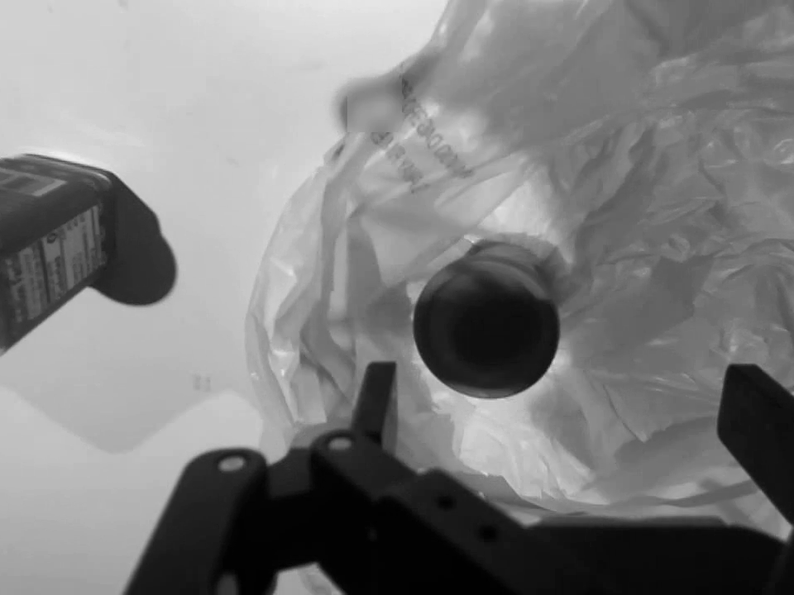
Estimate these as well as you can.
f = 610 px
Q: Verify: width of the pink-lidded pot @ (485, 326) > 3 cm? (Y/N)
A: Y.
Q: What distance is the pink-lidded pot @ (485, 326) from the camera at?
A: 20.8 cm.
